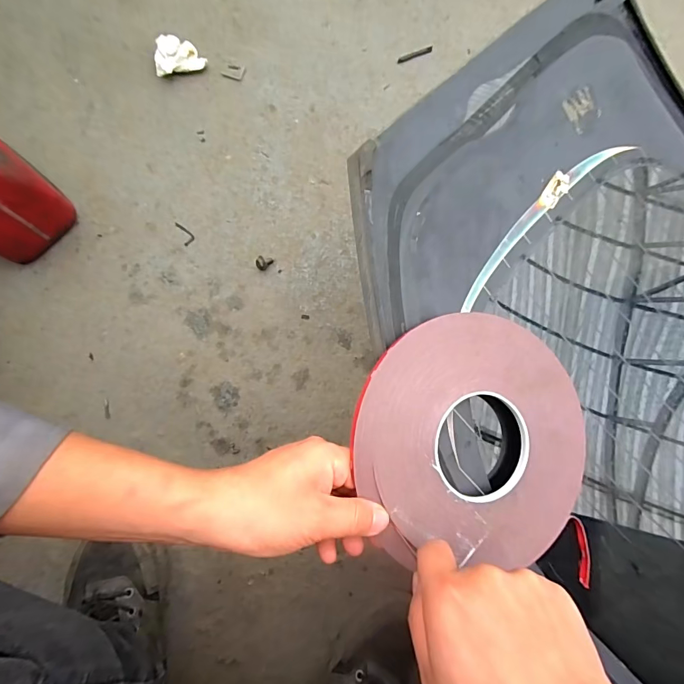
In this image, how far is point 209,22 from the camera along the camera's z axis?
1.958 ft

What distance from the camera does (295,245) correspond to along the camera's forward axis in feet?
1.842

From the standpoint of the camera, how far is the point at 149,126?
566mm

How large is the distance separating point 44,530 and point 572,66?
1.609 ft

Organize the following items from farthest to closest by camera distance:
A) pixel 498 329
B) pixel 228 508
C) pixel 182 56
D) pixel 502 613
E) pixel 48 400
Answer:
pixel 182 56 > pixel 48 400 > pixel 498 329 > pixel 228 508 > pixel 502 613

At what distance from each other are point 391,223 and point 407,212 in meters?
0.015

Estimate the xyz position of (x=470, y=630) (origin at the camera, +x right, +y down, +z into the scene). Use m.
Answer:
(0.062, 0.139, 0.190)

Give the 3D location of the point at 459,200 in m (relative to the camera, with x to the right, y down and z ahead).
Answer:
(0.092, -0.110, 0.309)

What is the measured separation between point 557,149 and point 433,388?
0.230m

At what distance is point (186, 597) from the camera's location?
488 millimetres

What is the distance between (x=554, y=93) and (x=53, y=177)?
59.8 centimetres

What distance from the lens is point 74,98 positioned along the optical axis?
564mm

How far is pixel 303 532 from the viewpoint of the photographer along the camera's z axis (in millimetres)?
230

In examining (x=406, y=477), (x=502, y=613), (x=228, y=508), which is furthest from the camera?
(x=406, y=477)

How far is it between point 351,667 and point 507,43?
62.7cm

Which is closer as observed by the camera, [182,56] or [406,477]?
[406,477]

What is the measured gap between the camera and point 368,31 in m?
0.619

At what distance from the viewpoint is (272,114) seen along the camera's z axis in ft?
1.930

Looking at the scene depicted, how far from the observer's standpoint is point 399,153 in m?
0.291

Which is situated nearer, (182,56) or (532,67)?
(532,67)

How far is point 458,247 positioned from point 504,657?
0.832 ft

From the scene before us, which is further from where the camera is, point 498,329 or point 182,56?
point 182,56

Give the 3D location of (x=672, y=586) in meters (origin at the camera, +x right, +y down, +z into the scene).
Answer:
(0.279, 0.206, 0.335)
